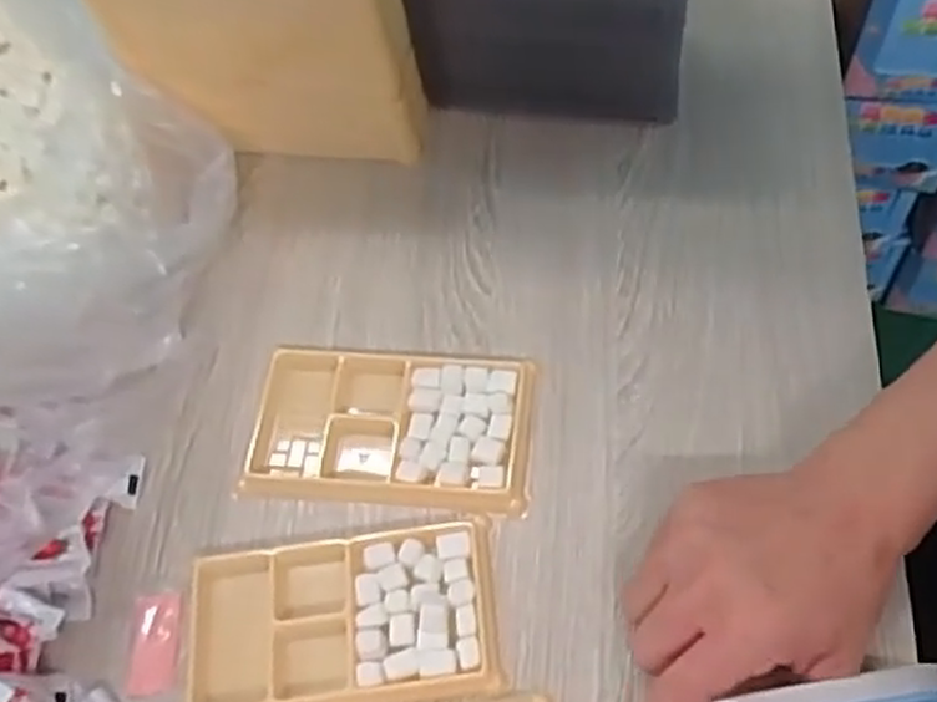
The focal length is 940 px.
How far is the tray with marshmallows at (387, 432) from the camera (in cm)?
44.8
